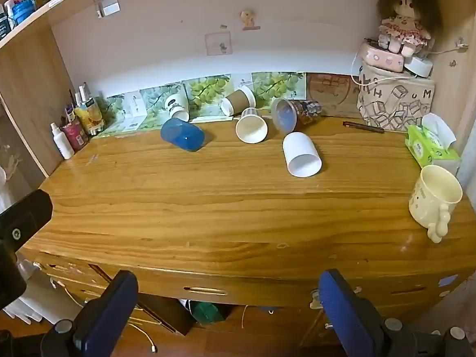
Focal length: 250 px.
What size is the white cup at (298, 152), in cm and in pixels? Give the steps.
Real size: about 9.8 cm
Edge pixels: (289, 133), (310, 176)
Size in the image = sqrt((310 - 289)^2 + (176 - 133)^2) = 48 px
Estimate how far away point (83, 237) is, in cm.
45.9
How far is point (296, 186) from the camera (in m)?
0.47
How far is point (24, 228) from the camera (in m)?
0.09
